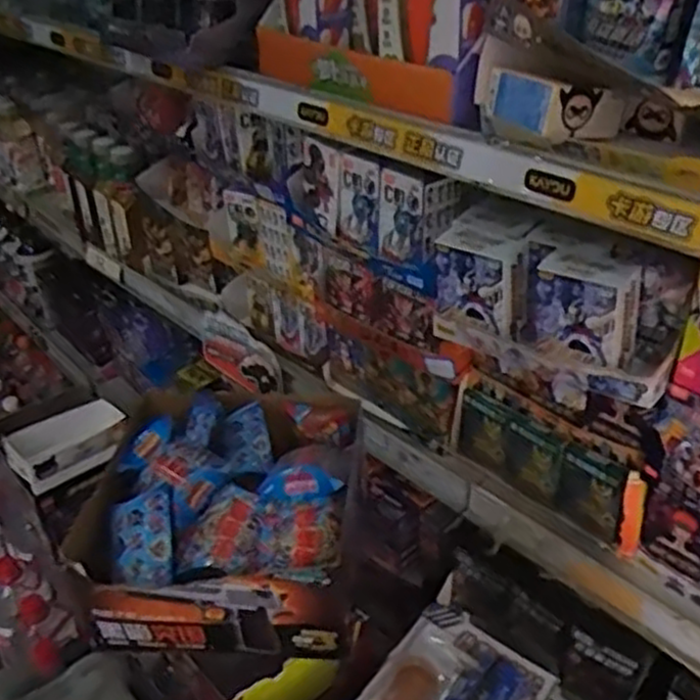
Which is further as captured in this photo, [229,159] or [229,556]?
[229,159]

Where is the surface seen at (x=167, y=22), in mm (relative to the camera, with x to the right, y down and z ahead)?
(-206, -369, 894)

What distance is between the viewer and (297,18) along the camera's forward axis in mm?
802

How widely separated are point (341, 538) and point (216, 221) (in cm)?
57.5

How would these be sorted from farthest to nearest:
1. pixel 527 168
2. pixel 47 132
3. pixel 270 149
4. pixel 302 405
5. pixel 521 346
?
pixel 47 132, pixel 270 149, pixel 302 405, pixel 521 346, pixel 527 168

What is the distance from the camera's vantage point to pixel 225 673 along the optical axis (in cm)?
79.5

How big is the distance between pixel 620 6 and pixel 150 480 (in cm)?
56.4

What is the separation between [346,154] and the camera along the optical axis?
0.804m

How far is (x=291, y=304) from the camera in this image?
3.408 ft

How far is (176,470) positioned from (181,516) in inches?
2.00

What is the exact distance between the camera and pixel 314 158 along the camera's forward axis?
2.706 ft

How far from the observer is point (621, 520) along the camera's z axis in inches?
28.35

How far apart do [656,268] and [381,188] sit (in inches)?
10.81

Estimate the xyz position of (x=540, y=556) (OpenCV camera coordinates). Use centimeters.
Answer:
(19.1, 20.7, 77.0)

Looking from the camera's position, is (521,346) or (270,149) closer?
(521,346)

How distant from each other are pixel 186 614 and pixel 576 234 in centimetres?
46.3

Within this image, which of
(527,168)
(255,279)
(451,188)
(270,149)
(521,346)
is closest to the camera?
(527,168)

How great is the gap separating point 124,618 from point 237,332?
0.496 meters

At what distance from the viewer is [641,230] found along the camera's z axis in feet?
1.791

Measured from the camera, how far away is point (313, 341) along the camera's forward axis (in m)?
1.020

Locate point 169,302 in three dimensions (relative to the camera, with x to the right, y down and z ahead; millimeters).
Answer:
(-287, -75, 1254)

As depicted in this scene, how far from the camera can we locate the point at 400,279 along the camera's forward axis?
0.784 m
